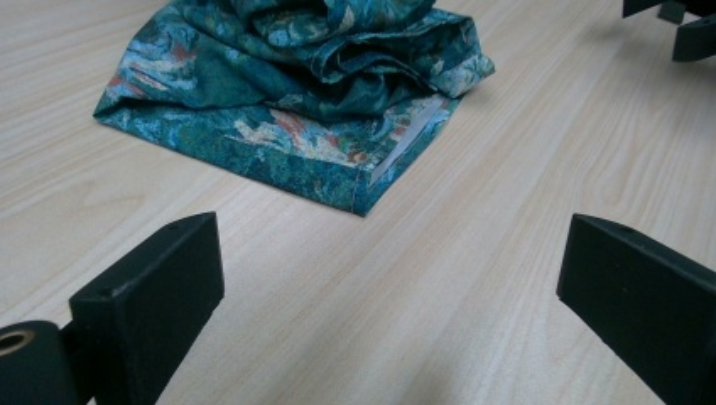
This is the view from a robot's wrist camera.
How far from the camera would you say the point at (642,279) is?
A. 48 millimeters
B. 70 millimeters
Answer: B. 70 millimeters
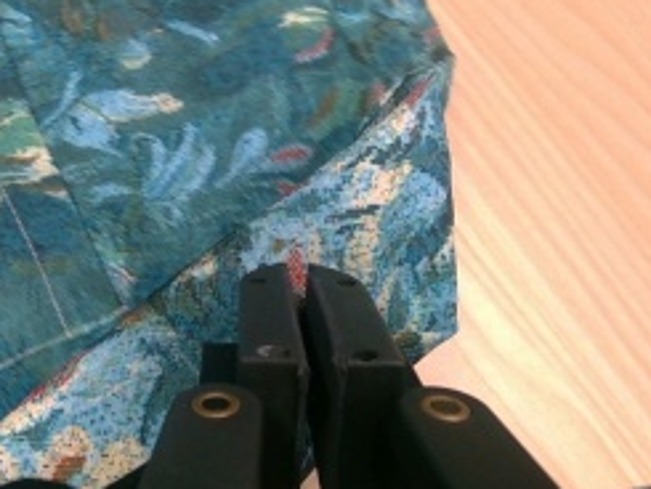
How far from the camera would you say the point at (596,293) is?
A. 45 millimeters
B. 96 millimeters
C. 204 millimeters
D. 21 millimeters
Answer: C. 204 millimeters
